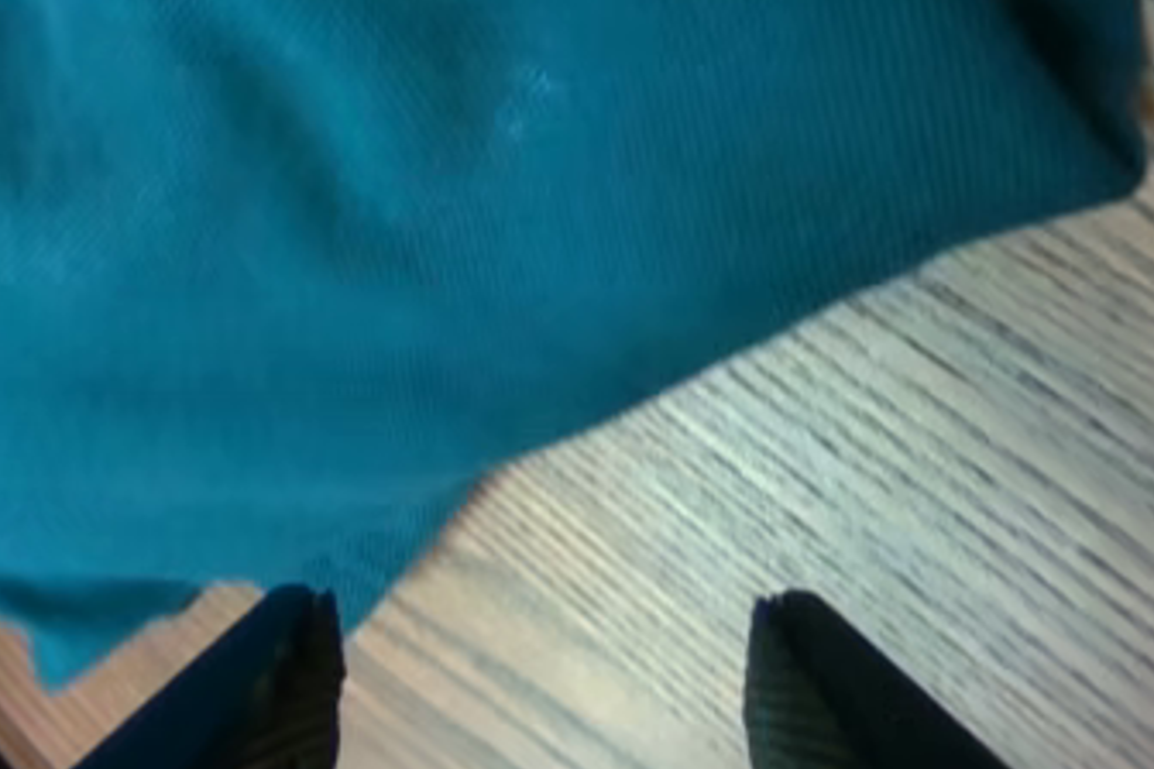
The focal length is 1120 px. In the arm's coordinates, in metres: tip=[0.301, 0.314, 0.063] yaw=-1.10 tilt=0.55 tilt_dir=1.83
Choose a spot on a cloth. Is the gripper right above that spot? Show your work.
Cloth: pixel (348, 22)
Spot straight below the gripper: (811, 354)
Offset right in the picture ≈ -0.035 m
Offset up in the picture ≈ 0.049 m
Picture right, in the arm's axes = (cos(yaw), sin(yaw)) = (cos(-1.10), sin(-1.10)) = (0.454, -0.891)
Picture up, in the arm's axes = (-sin(yaw), cos(yaw)) = (0.891, 0.454)
Move = offset right × picture right + offset up × picture up = -0.035 × (0.454, -0.891) + 0.049 × (0.891, 0.454) = (0.028, 0.053) m
Goal = tip + move = (0.301, 0.314) + (0.028, 0.053) = (0.329, 0.367) m
Length of the move = √(0.028² + 0.053²) = 0.060 m
Lined up (within 0.02 m)? 0.060 ≥ 0.02, so no
